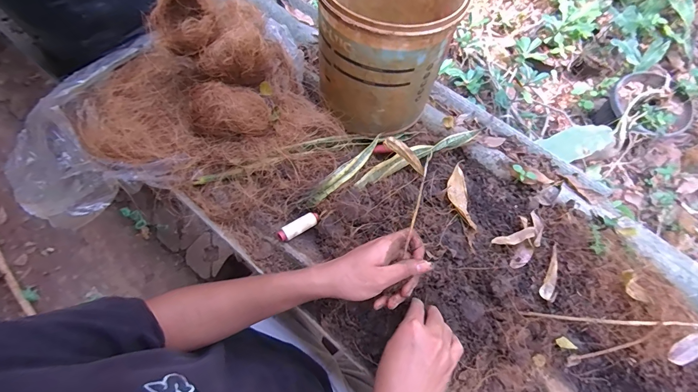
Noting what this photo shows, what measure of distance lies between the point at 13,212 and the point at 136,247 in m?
0.513

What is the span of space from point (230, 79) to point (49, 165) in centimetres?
27.0

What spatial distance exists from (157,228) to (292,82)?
94.9 centimetres

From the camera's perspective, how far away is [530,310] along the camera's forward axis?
410 millimetres

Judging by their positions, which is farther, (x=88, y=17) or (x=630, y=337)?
(x=88, y=17)

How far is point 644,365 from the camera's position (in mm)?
387

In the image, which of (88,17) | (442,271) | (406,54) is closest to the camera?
(406,54)

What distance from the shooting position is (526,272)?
1.420 ft

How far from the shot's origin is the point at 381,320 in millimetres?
415

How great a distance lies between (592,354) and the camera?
1.301ft

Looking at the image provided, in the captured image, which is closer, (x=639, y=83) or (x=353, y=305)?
(x=353, y=305)

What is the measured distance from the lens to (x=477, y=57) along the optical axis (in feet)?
5.602

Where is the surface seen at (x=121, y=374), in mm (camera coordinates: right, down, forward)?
(-174, 137, 255)

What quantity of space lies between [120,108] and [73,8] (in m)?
0.137

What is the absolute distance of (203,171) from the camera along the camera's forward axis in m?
0.464

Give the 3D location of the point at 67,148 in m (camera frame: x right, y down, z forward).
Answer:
(-0.377, -0.064, 0.444)

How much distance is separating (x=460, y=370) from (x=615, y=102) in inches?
67.08

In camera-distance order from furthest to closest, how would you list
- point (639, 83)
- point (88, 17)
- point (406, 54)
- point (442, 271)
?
point (639, 83) > point (88, 17) > point (442, 271) > point (406, 54)

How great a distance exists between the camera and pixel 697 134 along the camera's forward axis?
1.603 meters

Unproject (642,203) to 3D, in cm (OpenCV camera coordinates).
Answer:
(135.2, 3.5, 153.1)

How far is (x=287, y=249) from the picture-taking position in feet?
1.468

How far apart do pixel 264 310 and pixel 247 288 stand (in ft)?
0.105
